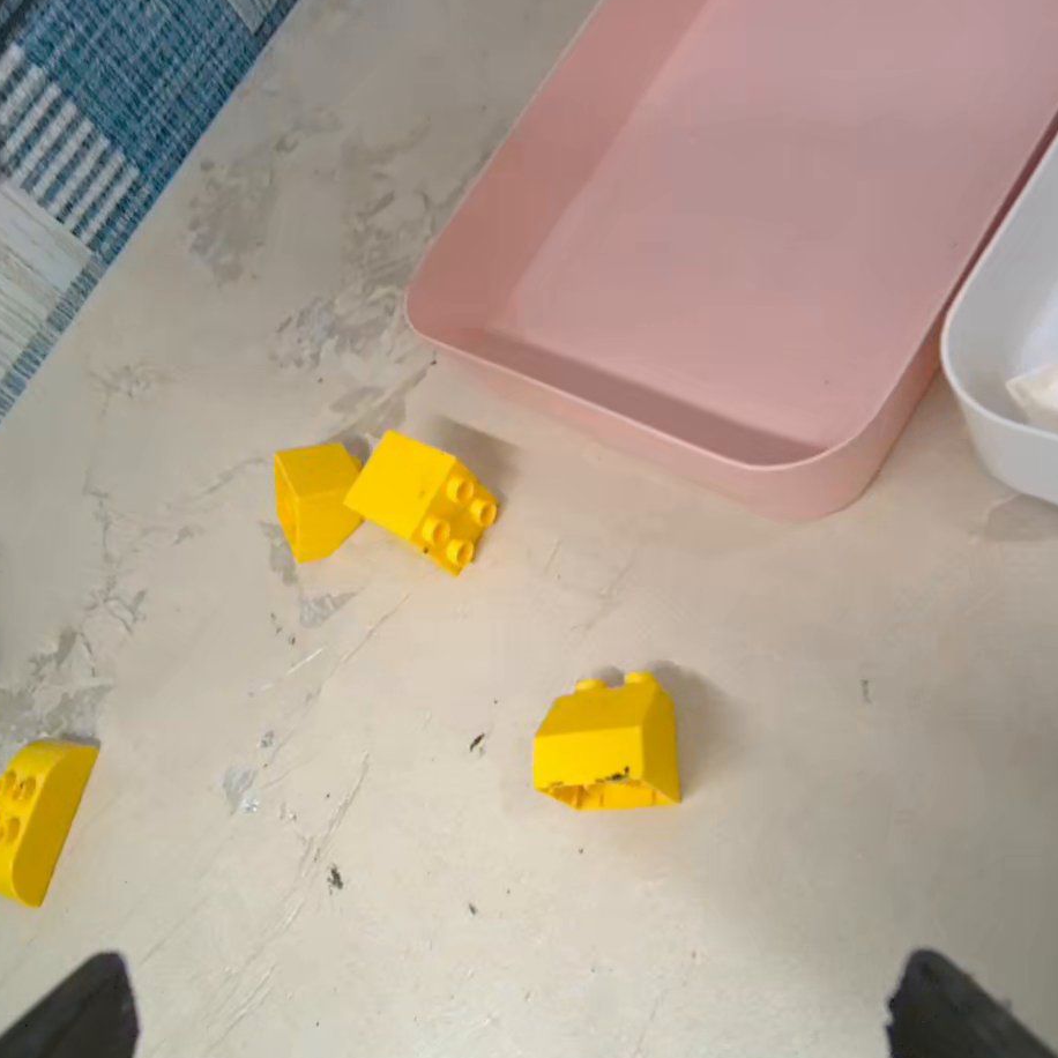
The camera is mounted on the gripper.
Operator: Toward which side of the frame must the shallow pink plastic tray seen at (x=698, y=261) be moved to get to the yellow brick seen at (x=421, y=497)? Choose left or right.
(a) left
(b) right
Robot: a
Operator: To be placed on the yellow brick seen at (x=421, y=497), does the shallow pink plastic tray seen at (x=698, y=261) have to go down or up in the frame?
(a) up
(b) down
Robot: b
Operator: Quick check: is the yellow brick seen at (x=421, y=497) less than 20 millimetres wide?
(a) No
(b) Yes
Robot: a
